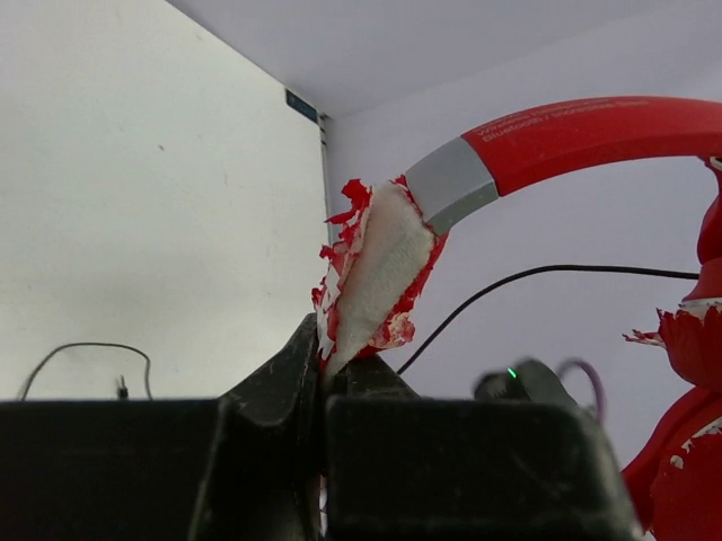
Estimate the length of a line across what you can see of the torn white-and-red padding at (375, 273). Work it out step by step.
True size ≈ 3.9 cm
Endpoints: (356, 356), (399, 177)
Size in pixels = √((399 − 356)² + (356 − 177)²) = 184 px
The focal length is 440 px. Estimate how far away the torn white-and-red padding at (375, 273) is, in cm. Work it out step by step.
Distance from the camera = focal length × true size / size in pixels = 440 × 3.9 / 184 = 9.3 cm
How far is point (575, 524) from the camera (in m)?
0.03
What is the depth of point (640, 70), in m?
0.71
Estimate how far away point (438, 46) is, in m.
0.76
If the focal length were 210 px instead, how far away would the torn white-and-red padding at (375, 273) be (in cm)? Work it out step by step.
Distance from the camera = focal length × true size / size in pixels = 210 × 3.9 / 184 = 4.5 cm
